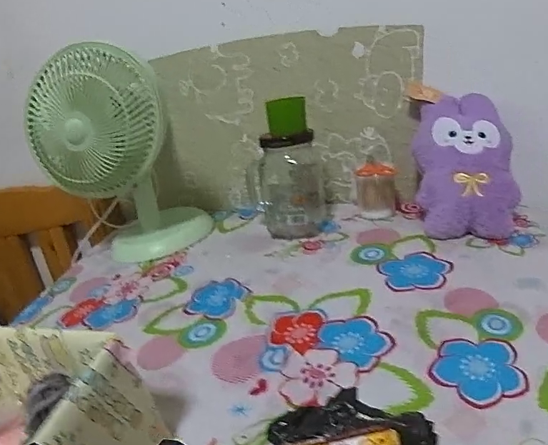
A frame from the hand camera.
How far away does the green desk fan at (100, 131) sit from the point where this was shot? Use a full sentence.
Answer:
From where the picture was taken, the green desk fan at (100, 131) is about 51.7 cm away.
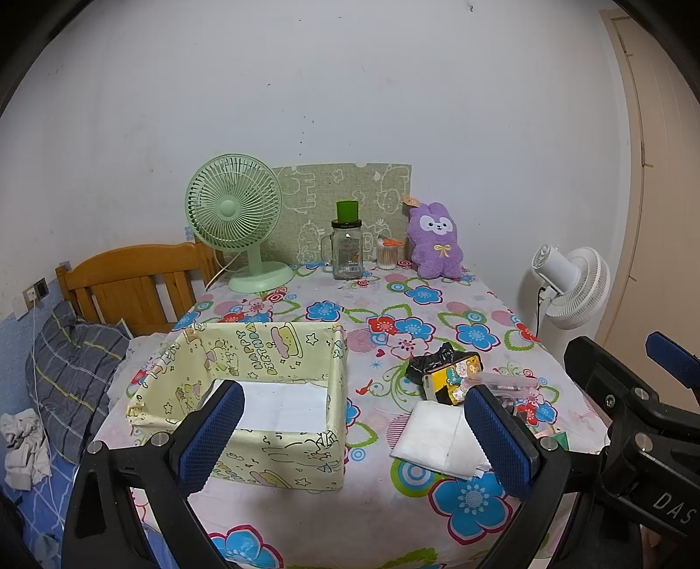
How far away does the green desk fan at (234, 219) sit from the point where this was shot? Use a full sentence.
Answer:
From where the picture was taken, the green desk fan at (234, 219) is about 48.0 cm away.
